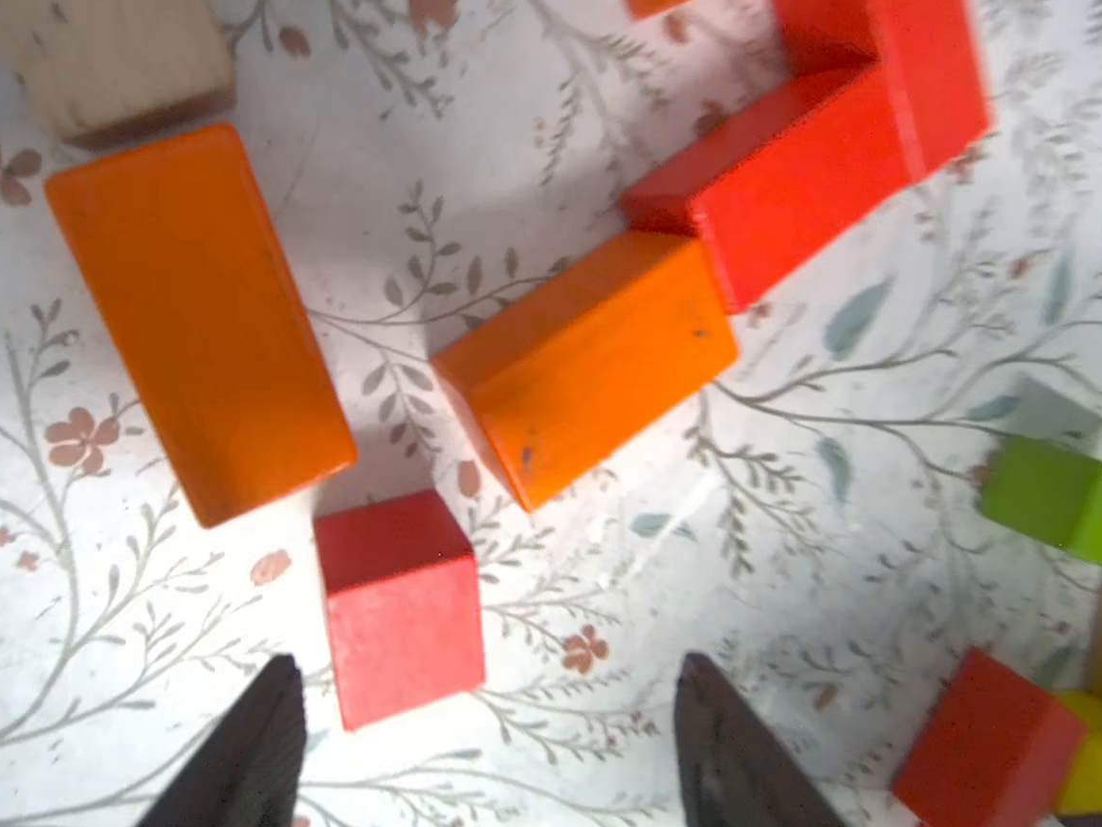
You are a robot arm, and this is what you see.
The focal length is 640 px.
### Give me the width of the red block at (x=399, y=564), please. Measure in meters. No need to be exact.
Maybe 0.03 meters.

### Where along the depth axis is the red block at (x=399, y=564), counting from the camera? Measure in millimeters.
The red block at (x=399, y=564) sits about 127 millimeters away.

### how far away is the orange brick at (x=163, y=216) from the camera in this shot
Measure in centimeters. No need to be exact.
Around 10 centimeters.

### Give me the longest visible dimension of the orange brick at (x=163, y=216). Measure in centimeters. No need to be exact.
I'd put the orange brick at (x=163, y=216) at 6 centimeters.

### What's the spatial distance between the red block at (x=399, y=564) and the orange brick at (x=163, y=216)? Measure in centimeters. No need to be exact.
About 7 centimeters apart.

